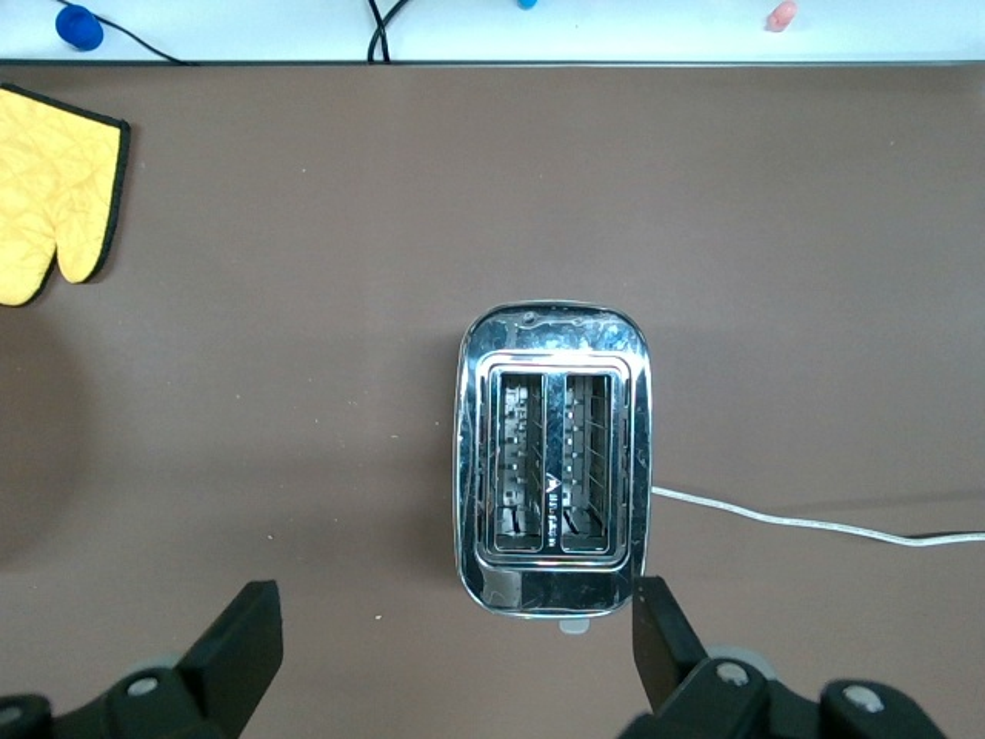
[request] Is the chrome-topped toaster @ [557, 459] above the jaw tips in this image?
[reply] yes
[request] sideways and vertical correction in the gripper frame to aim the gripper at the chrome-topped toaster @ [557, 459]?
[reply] right 6.1 centimetres, then down 4.3 centimetres
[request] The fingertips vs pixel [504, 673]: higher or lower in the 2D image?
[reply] higher
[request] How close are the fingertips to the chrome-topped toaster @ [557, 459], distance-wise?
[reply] around 30.5 centimetres
